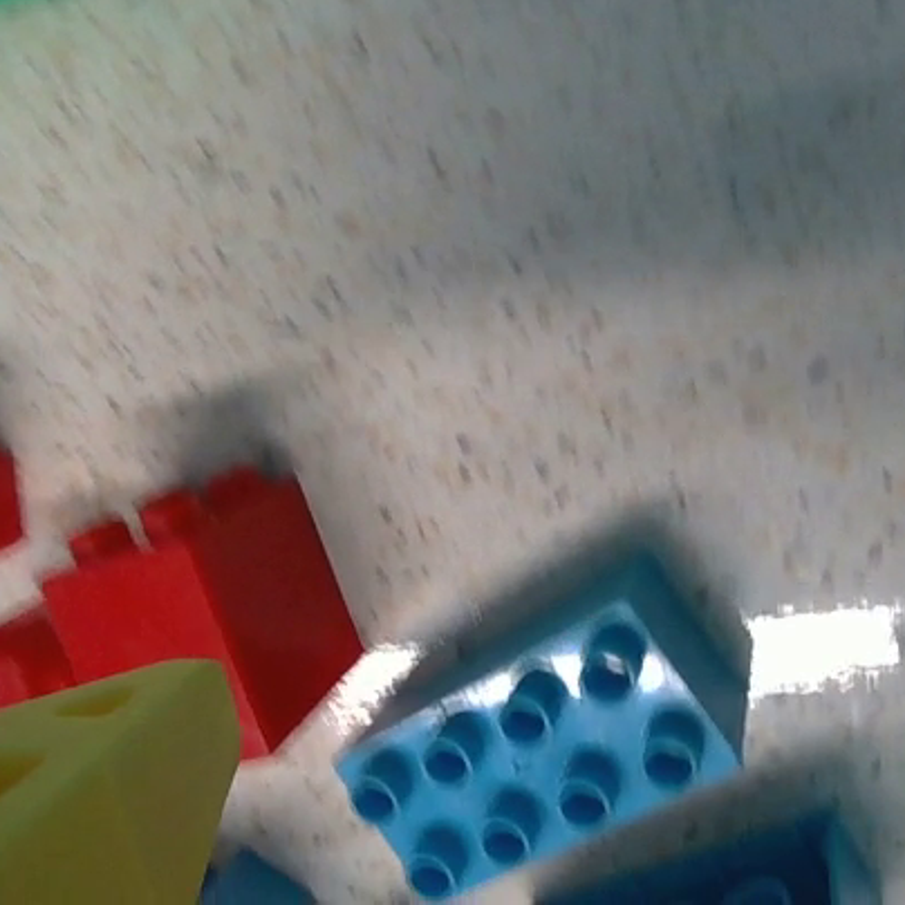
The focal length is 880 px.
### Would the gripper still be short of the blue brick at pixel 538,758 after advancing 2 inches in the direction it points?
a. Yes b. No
b

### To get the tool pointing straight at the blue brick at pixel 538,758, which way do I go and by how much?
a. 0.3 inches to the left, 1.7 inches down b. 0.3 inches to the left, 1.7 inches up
a

